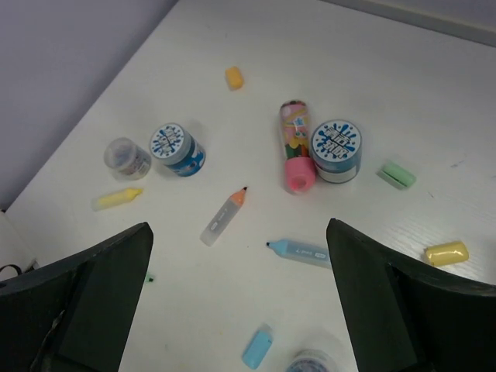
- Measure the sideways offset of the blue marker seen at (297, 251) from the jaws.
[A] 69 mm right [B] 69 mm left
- A
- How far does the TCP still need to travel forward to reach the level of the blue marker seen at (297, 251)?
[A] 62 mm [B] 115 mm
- B
